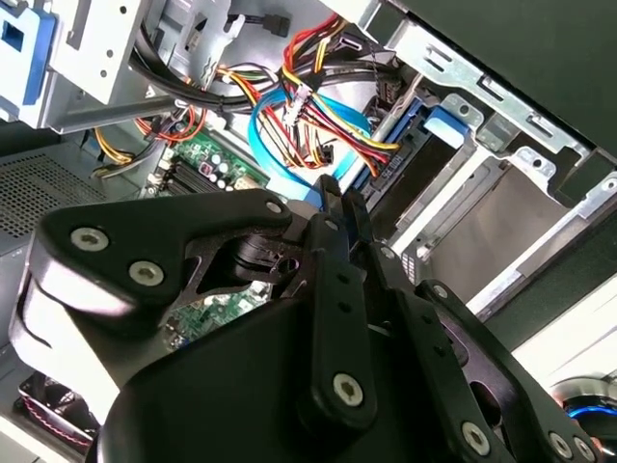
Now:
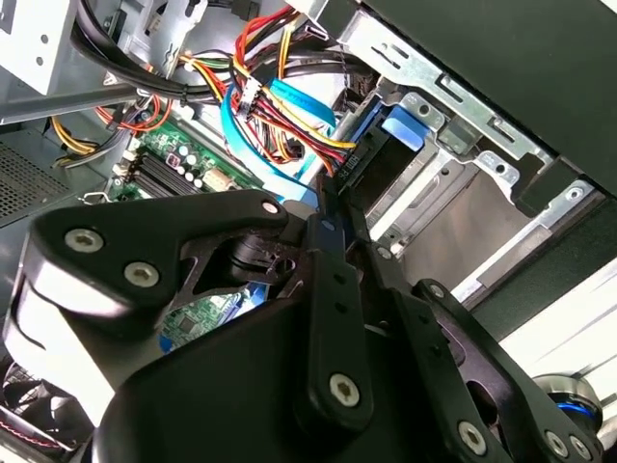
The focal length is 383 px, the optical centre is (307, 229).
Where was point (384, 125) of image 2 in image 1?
[426, 125]
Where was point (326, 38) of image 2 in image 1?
[359, 48]
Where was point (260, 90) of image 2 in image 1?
[310, 95]
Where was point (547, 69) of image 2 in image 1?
[584, 68]
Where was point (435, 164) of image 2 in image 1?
[470, 163]
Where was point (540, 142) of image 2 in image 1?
[577, 135]
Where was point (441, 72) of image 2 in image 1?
[482, 74]
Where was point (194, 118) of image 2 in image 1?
[226, 128]
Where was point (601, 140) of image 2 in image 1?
out of view
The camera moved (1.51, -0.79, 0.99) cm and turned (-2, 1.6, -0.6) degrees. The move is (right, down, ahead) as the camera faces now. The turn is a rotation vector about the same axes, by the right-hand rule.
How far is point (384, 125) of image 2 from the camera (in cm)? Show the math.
Match in image 1: (426, 125)
Lens distortion: small
Corrected for the turn = (426, 125) rotated by (2, -1.6, 0.6) degrees = (417, 113)
Disparity in x = 417 - 384 = 33 px
Pixels from centre = 417 - 307 = 110 px
Depth = (focal length · move right - pixels from centre · move ahead) / disparity = (383 · 1.51 - 110 · 0.99) / 33 = (578.33 - 108.9) / 33 = 469.43 / 33 = 14.2 cm
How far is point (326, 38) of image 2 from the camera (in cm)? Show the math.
Match in image 1: (359, 48)
Lens distortion: small
Corrected for the turn = (359, 48) rotated by (2, -1.6, 0.6) degrees = (351, 33)
Disparity in x = 351 - 326 = 25 px
Pixels from centre = 351 - 307 = 44 px
Depth = (focal length · move right - pixels from centre · move ahead) / disparity = (383 · 1.51 - 44 · 0.99) / 25 = (578.33 - 43.56) / 25 = 534.77 / 25 = 21.4 cm
